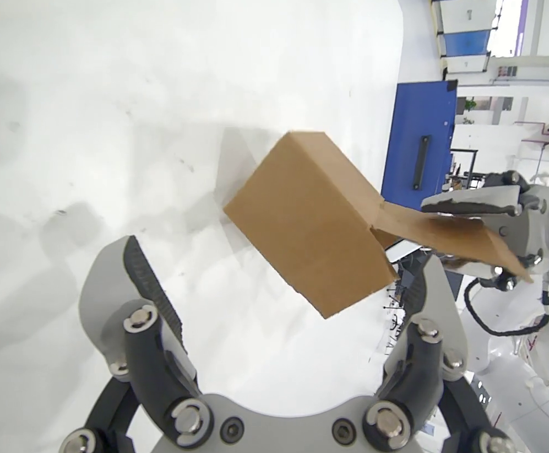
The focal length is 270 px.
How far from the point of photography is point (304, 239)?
0.621 feet

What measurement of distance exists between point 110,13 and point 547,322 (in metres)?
0.427

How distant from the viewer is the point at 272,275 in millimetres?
308

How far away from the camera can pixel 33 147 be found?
0.120 m

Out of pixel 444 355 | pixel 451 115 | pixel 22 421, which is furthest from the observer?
pixel 451 115

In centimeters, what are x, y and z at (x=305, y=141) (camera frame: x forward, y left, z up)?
(17.8, -2.1, 5.6)

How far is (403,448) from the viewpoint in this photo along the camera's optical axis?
1.96 inches

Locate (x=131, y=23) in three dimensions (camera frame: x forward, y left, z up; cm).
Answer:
(14.6, 7.7, 10.9)

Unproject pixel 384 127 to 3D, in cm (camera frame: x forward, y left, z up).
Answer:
(59.7, -24.9, 22.4)

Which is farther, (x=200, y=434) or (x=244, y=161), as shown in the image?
(x=244, y=161)

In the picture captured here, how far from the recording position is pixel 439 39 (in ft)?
15.237

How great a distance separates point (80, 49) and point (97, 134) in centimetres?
3.9

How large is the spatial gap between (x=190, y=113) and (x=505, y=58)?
7.072 meters

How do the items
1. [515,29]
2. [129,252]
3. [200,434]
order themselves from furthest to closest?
[515,29] → [129,252] → [200,434]

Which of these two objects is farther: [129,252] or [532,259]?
[532,259]

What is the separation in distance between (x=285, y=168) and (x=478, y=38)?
6365 millimetres

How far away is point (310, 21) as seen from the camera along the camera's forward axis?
0.286 m

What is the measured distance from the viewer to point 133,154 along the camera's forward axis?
0.519 feet

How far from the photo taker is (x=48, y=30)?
117mm

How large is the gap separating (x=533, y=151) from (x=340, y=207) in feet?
27.156

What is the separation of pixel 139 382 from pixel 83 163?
0.121 metres

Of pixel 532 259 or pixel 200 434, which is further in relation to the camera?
pixel 532 259

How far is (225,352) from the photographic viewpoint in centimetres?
26.3
